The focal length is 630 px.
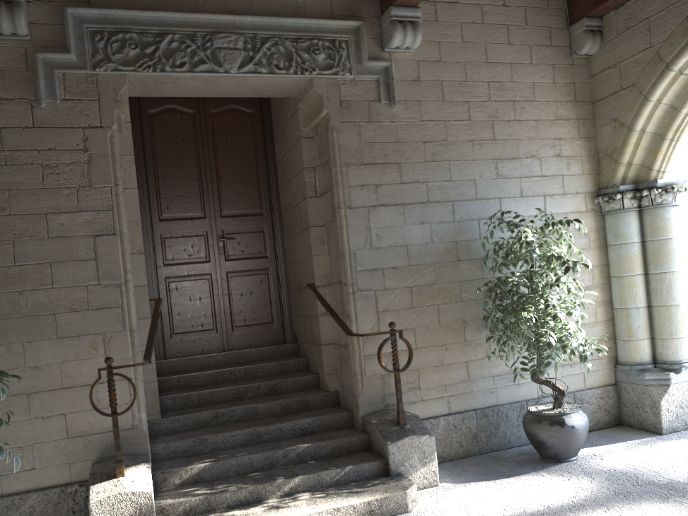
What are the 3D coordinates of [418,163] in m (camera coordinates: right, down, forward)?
(0.50, -0.62, 4.17)

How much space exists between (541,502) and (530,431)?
700 mm

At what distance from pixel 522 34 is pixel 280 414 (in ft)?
10.3

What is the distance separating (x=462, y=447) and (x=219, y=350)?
1973 mm

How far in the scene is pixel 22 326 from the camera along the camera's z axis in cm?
335

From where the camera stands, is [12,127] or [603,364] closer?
[12,127]

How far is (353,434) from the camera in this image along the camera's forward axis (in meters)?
3.81

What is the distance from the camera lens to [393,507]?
3.20 m

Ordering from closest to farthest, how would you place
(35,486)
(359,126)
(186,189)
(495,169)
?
1. (35,486)
2. (359,126)
3. (495,169)
4. (186,189)

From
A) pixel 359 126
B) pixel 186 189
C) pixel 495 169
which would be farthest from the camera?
pixel 186 189

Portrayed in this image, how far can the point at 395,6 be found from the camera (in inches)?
157

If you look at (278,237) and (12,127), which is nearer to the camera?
(12,127)

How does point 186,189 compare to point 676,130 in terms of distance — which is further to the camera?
point 186,189

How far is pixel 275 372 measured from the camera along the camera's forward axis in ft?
15.2

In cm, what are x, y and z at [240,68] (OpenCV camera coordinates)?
(-62, -113, 381)

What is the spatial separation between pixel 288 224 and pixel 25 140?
1968 mm

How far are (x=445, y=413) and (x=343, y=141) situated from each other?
74.7 inches

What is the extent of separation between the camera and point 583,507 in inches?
120

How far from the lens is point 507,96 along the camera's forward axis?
443cm

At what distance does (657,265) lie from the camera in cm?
435

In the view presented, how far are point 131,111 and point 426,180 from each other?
2.27 m

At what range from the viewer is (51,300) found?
134 inches

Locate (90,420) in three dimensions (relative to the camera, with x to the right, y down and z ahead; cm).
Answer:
(-139, 89, 341)
